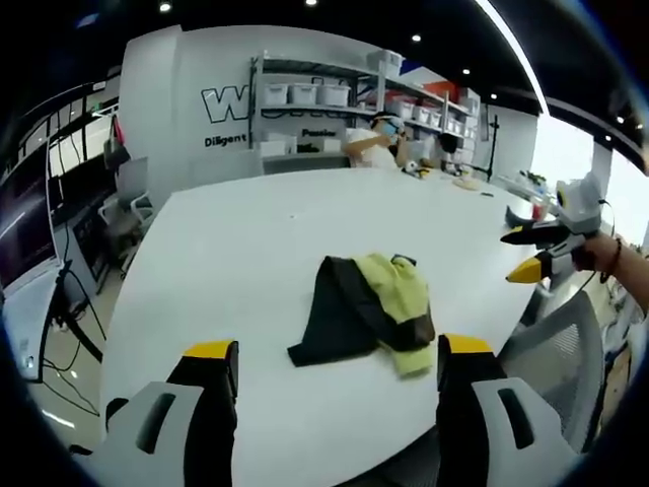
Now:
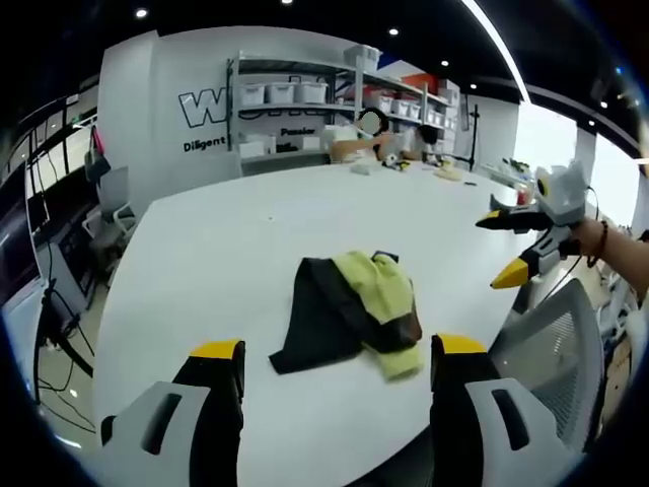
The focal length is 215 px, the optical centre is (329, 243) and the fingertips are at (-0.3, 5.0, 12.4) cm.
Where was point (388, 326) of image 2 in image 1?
[404, 325]
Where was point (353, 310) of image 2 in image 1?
[371, 309]
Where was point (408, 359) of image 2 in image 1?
[420, 358]
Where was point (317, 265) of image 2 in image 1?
[339, 264]
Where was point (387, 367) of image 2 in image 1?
[401, 365]
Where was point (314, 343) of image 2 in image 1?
[332, 338]
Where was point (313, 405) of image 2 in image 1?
[327, 398]
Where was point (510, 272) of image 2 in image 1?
[525, 267]
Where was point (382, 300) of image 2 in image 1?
[400, 301]
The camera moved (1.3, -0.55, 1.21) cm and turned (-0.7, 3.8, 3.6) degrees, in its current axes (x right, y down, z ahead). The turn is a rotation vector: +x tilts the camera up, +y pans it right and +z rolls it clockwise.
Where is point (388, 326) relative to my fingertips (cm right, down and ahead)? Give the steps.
In image 1: (404, 325)
Lens distortion: too large to triangulate
Estimated depth ≈ 24.5 cm
Right of the camera ≈ 7.3 cm
Down from the camera ≈ 10.3 cm
From the fingertips = (right, down, depth) − fingertips = (7.3, 10.3, 24.5) − (-0.3, 5.0, 12.4) = (7.6, 5.3, 12.1) cm
Would closing now pinch that exact spot? no
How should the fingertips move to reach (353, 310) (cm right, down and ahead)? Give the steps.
In image 1: (371, 309)
Lens distortion: small
With the camera's turn undone = (371, 309) rotated by (0.7, -3.8, -3.6) degrees = (360, 303)
Shift in x = 360 − 353 = 7 px, too small to triangulate
Estimated depth ≈ 28.2 cm
Right of the camera ≈ 3.3 cm
Down from the camera ≈ 9.3 cm
From the fingertips = (right, down, depth) − fingertips = (3.3, 9.3, 28.2) − (-0.3, 5.0, 12.4) = (3.6, 4.3, 15.8) cm
Would closing now pinch that exact spot? no
